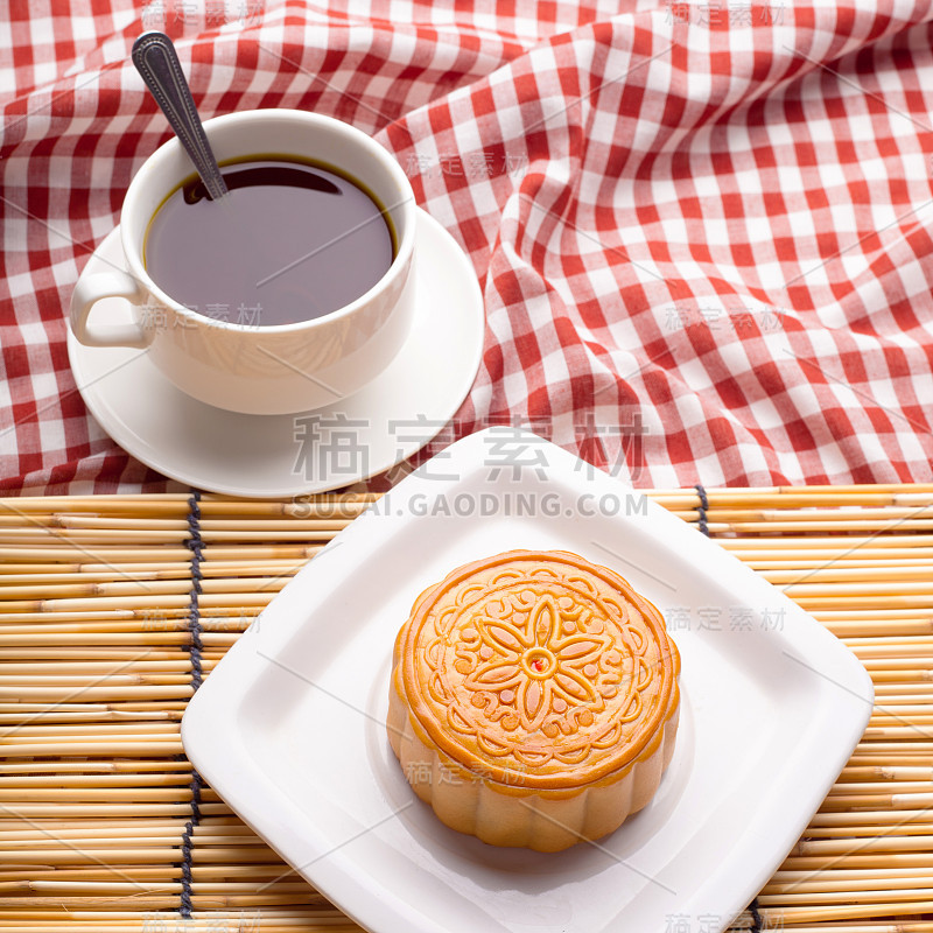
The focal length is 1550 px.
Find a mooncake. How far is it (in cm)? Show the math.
Pixel: (534, 700)
Edge pixels: (511, 551), (558, 849)
Apparent size = √((558 - 511)² + (849 - 551)²) = 302 px
Physical size ≈ 8.9 cm
Depth = focal length · physical size / apparent size = 1550 · 8.9 / 302 = 45.7 cm
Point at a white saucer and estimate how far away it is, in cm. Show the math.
Pixel: (302, 435)
Edge pixels: (106, 428), (481, 358)
Apparent size = √((481 - 106)² + (428 - 358)²) = 381 px
Physical size ≈ 13.0 cm
Depth = focal length · physical size / apparent size = 1550 · 13.0 / 381 = 52.9 cm
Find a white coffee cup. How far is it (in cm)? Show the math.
Pixel: (247, 345)
Edge pixels: (89, 345), (411, 194)
Apparent size = √((411 - 89)² + (345 - 194)²) = 356 px
Physical size ≈ 11.4 cm
Depth = focal length · physical size / apparent size = 1550 · 11.4 / 356 = 49.6 cm
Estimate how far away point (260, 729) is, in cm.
47.4
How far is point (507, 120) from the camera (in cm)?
59.7
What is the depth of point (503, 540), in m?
0.516
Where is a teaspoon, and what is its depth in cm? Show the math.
Pixel: (177, 104)
Edge pixels: (144, 33), (221, 197)
Apparent size = √((221 - 144)² + (197 - 33)²) = 181 px
Physical size ≈ 5.8 cm
Depth = focal length · physical size / apparent size = 1550 · 5.8 / 181 = 49.7 cm
